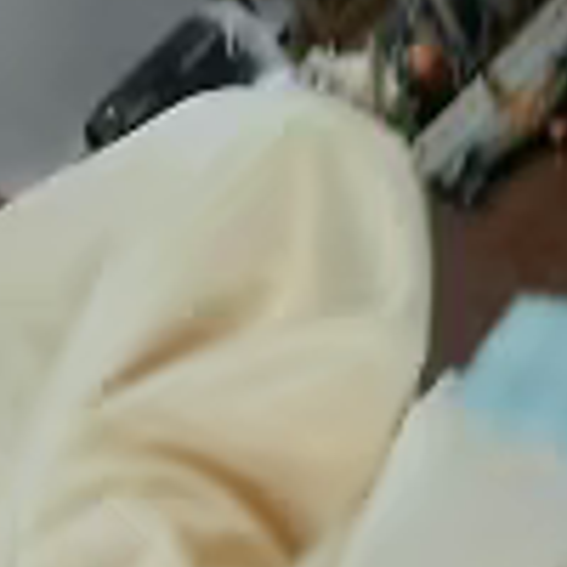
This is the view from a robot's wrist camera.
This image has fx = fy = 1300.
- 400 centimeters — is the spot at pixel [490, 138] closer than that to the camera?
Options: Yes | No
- Yes
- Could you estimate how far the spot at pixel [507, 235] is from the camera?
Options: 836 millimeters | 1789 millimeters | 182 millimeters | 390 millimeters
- 1789 millimeters
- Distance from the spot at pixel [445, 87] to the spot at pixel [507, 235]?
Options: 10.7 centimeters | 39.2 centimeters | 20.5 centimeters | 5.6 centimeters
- 39.2 centimeters
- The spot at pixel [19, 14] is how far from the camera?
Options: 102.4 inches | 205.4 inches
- 102.4 inches
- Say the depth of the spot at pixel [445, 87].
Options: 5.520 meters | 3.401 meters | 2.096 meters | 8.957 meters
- 2.096 meters
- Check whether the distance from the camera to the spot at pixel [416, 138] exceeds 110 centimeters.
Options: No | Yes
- Yes
